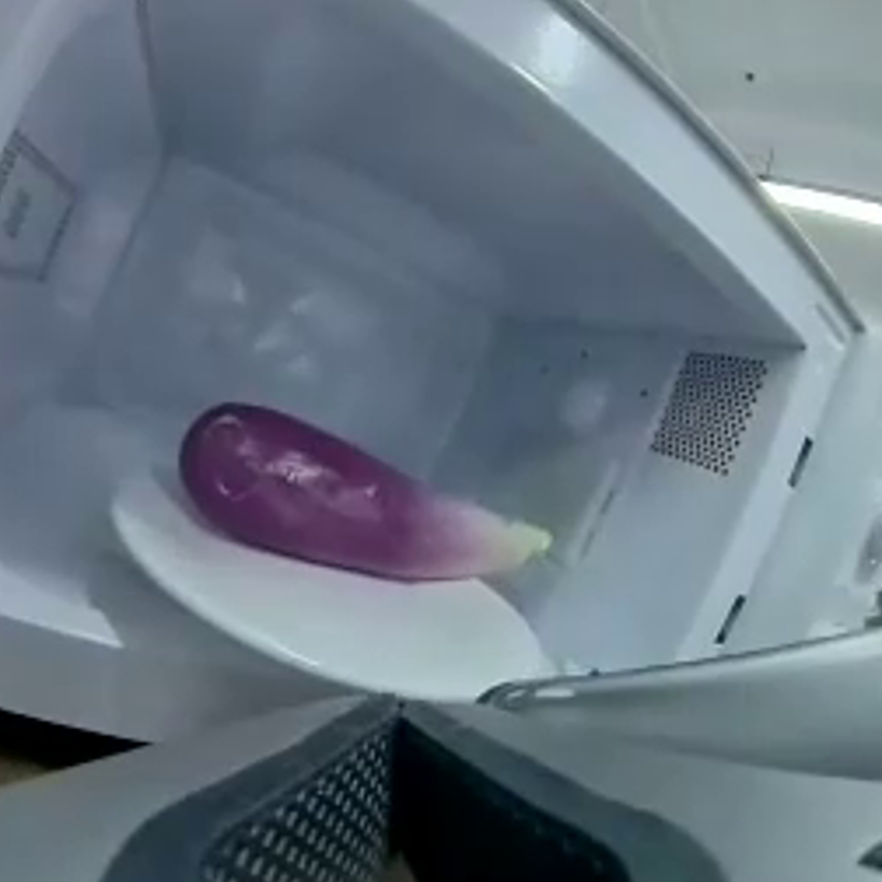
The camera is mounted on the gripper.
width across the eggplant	0.04 metres.
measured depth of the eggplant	0.16 metres.
